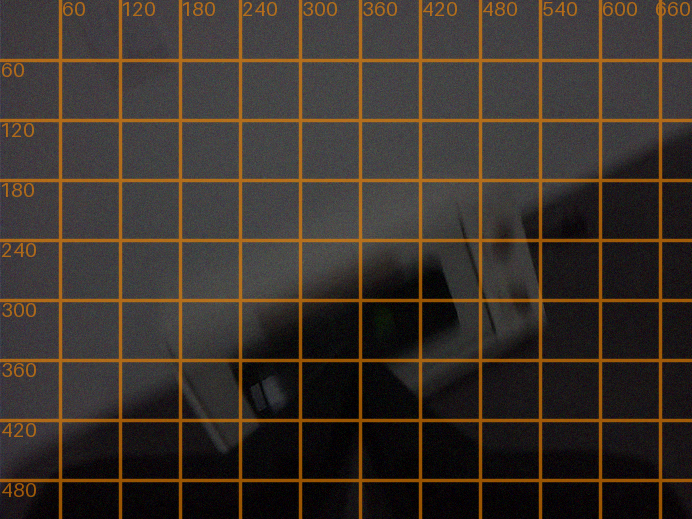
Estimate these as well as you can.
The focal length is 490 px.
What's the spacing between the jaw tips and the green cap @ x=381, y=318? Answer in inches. About 14.1 in.
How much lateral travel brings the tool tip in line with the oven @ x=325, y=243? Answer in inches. 1.1 in left.
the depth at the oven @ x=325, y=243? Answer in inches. About 18.8 in.
